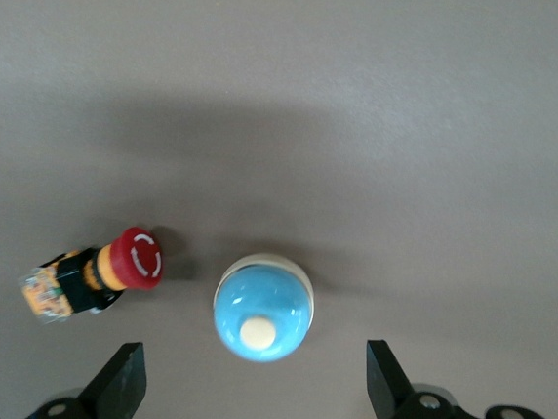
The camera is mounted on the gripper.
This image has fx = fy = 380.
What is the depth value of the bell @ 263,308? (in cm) The camera is separated from the bell @ 263,308 by 21.3 cm.
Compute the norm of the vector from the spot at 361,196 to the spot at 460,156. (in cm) Measured point to point, the spot at 361,196 and the spot at 460,156 are 6.3 cm apart.
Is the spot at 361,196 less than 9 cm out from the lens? no
